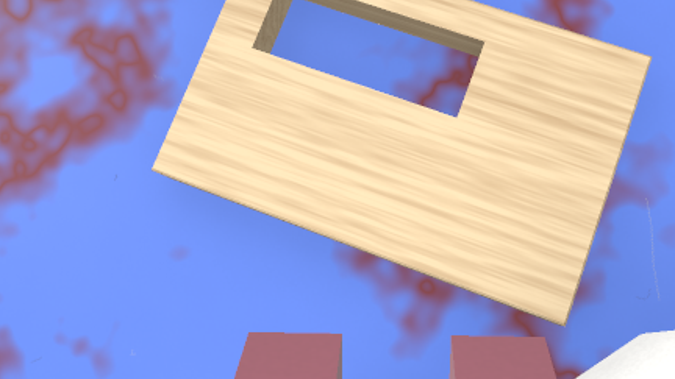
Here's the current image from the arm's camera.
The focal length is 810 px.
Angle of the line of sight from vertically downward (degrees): 13°
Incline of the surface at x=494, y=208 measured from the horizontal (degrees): 0°
